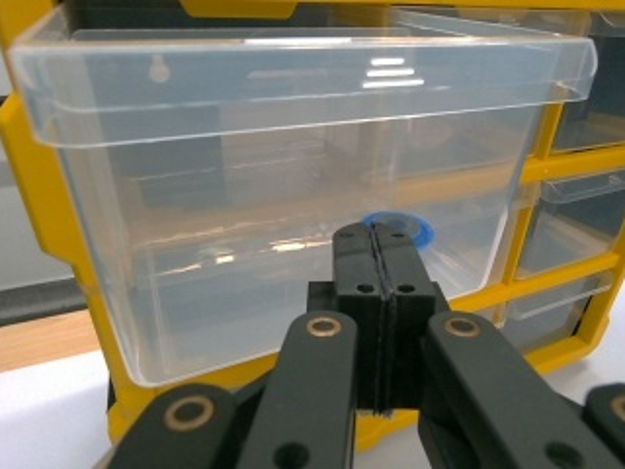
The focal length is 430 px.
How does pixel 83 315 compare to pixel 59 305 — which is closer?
pixel 83 315

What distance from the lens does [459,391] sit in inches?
2.41

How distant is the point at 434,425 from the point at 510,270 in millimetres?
251

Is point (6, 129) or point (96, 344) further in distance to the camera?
point (96, 344)

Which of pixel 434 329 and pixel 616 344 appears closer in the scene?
pixel 434 329

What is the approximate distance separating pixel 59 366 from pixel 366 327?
0.40 metres

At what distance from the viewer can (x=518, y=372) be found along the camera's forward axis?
0.202 ft

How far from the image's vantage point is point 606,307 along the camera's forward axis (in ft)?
1.19

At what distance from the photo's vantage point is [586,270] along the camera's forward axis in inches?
13.07

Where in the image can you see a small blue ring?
[424, 235]

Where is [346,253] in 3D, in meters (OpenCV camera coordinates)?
(0.008, 0.004, 0.101)

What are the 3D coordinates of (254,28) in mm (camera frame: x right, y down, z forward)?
(-21, -77, 160)

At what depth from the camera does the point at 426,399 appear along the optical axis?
7.9 centimetres

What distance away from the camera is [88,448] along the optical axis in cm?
31.9

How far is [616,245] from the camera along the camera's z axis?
1.113 feet

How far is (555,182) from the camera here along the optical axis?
26.3 cm

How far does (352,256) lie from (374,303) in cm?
1.8

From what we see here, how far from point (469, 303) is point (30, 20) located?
0.897ft
